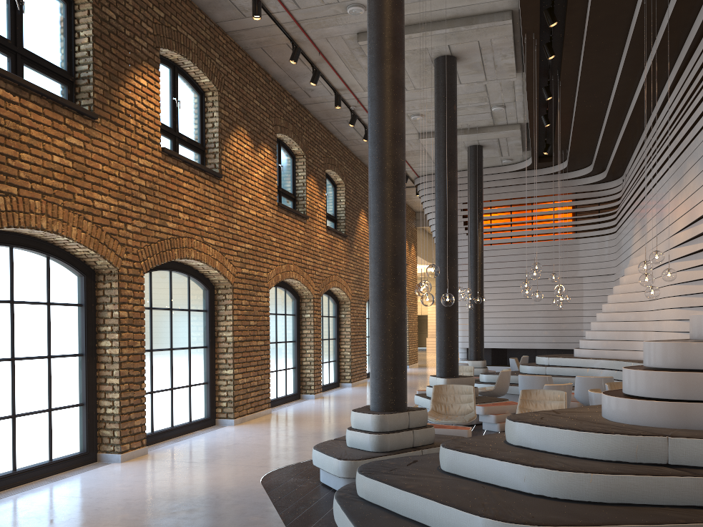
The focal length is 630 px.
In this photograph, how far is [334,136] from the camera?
15.5 m

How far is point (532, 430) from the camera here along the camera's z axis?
158 inches

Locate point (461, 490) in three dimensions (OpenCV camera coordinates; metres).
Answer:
(0.67, 1.37, 3.70)

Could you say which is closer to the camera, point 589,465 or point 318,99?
point 589,465

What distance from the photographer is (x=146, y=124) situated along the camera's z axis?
802 centimetres

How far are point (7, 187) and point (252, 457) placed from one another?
12.7 ft

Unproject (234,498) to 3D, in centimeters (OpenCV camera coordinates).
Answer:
(-105, 212, 549)

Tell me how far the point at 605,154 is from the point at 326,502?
41.3 ft

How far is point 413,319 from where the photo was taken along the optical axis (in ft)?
81.0

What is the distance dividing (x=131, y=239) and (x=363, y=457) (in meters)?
4.52

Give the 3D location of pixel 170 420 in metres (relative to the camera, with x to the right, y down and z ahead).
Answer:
(-2.57, 2.22, 8.73)

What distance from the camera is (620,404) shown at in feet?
13.2

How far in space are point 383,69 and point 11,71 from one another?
362cm

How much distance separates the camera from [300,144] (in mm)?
13251

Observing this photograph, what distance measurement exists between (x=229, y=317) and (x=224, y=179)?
84.8 inches

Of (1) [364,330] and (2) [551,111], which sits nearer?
(2) [551,111]

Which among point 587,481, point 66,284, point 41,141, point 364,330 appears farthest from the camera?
point 364,330

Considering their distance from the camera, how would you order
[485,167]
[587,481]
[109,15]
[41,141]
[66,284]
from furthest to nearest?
[485,167] → [109,15] → [66,284] → [41,141] → [587,481]

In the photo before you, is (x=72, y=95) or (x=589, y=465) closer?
(x=589, y=465)

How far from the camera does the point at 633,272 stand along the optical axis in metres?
12.2

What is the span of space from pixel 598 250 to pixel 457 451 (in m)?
14.4

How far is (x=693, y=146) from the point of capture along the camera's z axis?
8393 mm

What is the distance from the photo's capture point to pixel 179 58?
906cm
